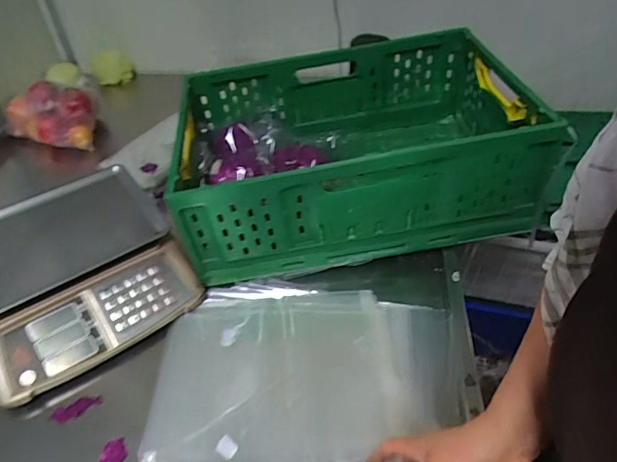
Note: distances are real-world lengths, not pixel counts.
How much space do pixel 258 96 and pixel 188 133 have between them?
7.83 inches

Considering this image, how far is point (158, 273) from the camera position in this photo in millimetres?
744

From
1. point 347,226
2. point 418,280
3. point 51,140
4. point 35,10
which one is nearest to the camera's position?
point 347,226

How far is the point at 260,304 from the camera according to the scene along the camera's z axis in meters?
0.77

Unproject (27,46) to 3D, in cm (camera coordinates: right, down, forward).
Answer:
(-77.9, -51.4, 120.9)

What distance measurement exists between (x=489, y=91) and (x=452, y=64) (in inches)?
5.34

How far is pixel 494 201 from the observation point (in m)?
0.76

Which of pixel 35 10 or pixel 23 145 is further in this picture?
pixel 35 10

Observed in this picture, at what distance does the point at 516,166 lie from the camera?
2.339ft

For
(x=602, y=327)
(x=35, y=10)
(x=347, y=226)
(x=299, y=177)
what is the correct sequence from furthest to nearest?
(x=35, y=10), (x=347, y=226), (x=299, y=177), (x=602, y=327)

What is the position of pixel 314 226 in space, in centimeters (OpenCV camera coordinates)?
(0.8, -0.7, 74.8)

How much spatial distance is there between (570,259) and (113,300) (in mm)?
637

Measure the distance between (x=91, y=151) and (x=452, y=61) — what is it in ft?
2.85

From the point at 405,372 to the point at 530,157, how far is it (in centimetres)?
37.3

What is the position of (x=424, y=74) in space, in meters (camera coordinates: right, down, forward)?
(0.255, -0.348, 1.025)

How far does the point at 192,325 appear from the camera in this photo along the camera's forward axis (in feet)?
2.40

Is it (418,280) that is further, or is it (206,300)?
(418,280)

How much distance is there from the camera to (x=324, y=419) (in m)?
0.62

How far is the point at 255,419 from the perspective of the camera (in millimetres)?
615

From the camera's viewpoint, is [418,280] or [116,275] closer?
[116,275]

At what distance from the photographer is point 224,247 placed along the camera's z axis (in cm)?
74.4

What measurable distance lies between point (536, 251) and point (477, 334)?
0.41 meters

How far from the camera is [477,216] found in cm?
77.7
